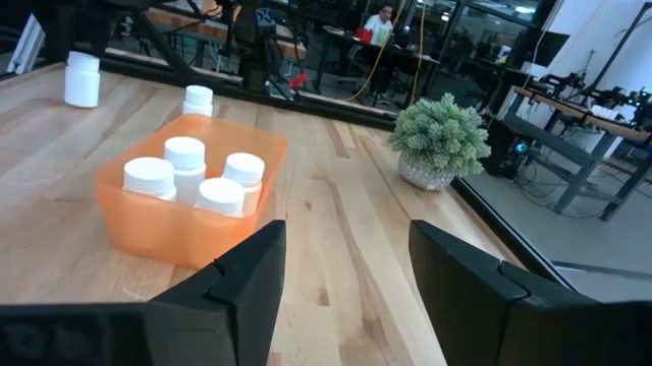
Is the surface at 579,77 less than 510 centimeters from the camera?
Yes
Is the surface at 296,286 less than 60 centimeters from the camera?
Yes
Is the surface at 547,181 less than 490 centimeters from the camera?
Yes
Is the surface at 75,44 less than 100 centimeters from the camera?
Yes
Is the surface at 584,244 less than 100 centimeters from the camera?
No
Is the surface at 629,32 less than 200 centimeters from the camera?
No
